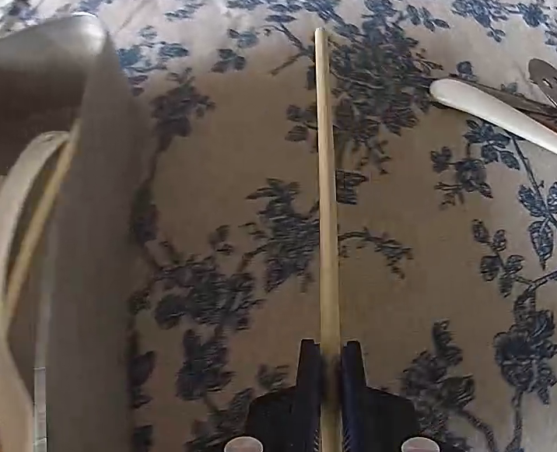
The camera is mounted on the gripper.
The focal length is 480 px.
Operator: When you look at this photo, can you tell me which of the two, the spot at column 368, row 442 or the spot at column 257, row 131, is positioned farther away from the camera that took it?
Robot: The spot at column 257, row 131 is further.
Operator: Roughly how far is the spot at column 225, row 243 from the spot at column 132, row 50 in the actual scene, in centimetres?
Robot: I'd say 14.0 centimeters.
Operator: What's the z-distance of the spot at column 451, row 61 from the camera, in centimetres?
Robot: Roughly 21.3 centimeters.
Operator: Depth to the spot at column 96, row 76, please. Use centimetres.
Robot: That's 15.6 centimeters.
Operator: As seen in the photo, which lies farther from the camera: the spot at column 225, row 243 or the spot at column 203, row 404?
Robot: That's the spot at column 225, row 243.
Operator: For this image, determine the depth of the spot at column 132, row 50. Use centimetres.
Robot: Somewhere near 24.7 centimeters.
